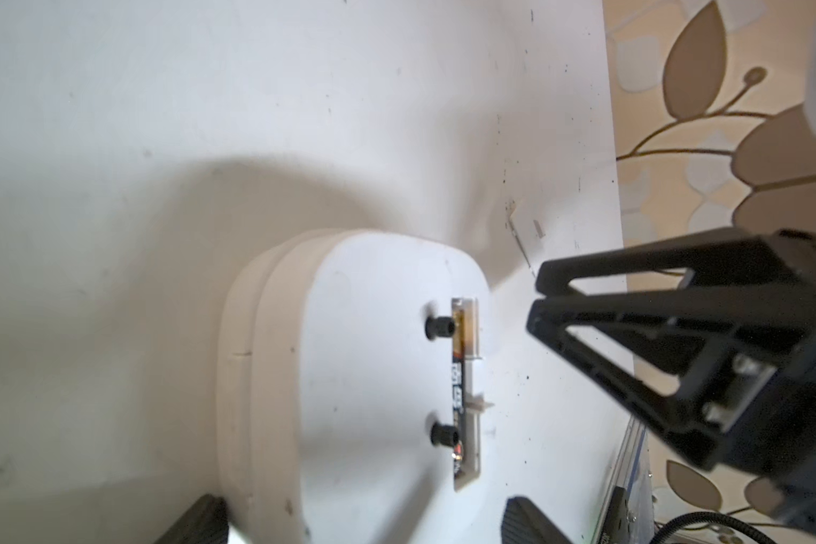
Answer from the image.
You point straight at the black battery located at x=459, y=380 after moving three centimetres to the right and one centimetre up.
